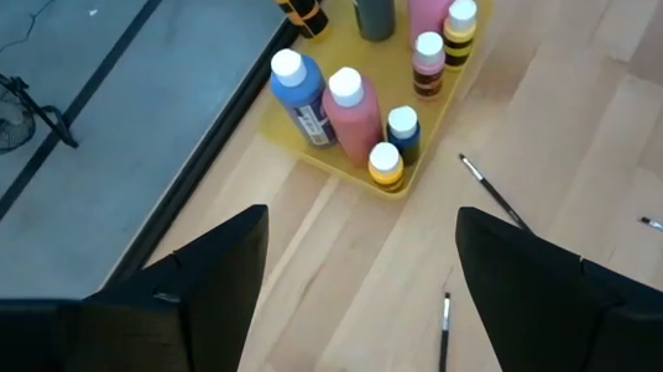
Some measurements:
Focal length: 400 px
**Which sideways direction, left or right, would not bring the gripper nearer to the yellow-ochre paint bottle near (461, 15) as the camera sees it?**
Left.

**Which way, left or right, should a helper shove the cap near (288, 68), as seen by the camera, so the gap between it and the gripper shrinks?**
Right.

**If the yellow-ochre paint bottle near (461, 15) started tipping sideways toward the small pink bottle near (349, 95), which side of the yellow-ochre paint bottle near (461, 15), right or left as the camera sees it, would need a brace?**
Left.

